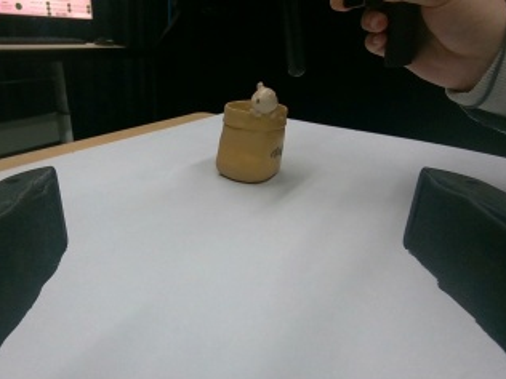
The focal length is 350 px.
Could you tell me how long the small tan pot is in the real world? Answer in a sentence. I'd put the small tan pot at 0.109 m.
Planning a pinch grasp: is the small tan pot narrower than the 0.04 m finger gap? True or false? false
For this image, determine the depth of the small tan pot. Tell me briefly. Close to 0.373 m.
